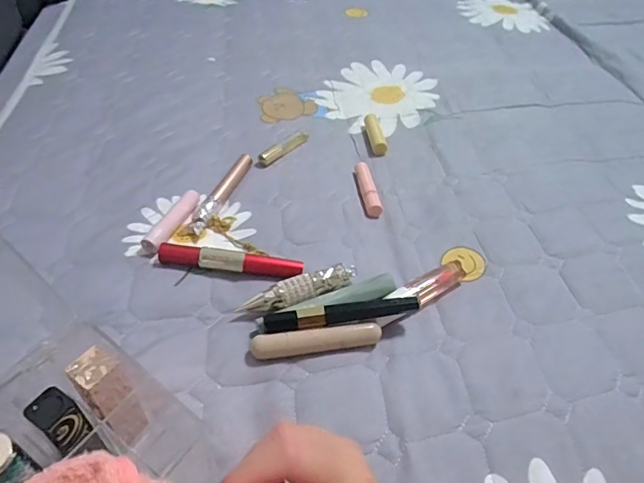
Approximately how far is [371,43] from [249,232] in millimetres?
486

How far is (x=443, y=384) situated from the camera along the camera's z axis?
0.368 meters

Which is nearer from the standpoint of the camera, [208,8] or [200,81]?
[200,81]

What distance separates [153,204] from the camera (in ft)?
1.595

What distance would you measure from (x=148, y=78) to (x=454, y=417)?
556mm

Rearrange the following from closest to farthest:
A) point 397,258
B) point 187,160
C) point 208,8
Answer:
point 397,258 < point 187,160 < point 208,8

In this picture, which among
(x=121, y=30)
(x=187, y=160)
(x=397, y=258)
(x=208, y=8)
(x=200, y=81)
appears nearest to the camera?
(x=397, y=258)

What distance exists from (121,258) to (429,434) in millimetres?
301

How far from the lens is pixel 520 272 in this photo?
1.495ft

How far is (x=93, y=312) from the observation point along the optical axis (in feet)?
1.266

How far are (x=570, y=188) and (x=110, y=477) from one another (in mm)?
548

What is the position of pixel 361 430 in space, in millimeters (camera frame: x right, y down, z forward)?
(28, 134, 337)

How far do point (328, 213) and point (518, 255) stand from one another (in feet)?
0.645

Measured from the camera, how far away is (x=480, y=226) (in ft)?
1.645

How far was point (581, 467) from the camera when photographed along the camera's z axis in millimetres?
329

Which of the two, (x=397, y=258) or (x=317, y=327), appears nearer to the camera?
(x=317, y=327)

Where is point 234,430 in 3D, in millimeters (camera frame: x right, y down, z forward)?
(-61, 131, 328)

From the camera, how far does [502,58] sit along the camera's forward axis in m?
0.800

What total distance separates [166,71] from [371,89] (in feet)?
0.955

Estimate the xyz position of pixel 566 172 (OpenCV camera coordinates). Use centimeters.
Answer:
(29.7, -8.4, 57.4)

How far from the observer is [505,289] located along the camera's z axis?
44.1cm

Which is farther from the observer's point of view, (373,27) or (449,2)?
(449,2)

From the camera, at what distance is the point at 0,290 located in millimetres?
396
